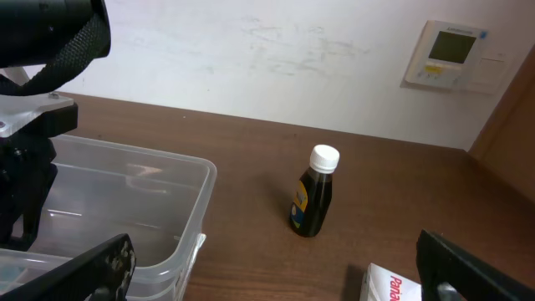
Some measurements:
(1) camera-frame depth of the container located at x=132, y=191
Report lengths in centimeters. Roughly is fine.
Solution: 30 centimeters
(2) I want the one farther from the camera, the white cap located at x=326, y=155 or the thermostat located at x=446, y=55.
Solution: the thermostat
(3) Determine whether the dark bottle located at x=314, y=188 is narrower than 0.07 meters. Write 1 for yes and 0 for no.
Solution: 1
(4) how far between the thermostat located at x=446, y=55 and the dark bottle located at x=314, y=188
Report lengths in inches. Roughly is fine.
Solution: 20 inches
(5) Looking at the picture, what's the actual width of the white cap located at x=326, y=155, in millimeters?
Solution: 30 millimeters
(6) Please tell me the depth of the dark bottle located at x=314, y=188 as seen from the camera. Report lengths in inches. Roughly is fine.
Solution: 12 inches
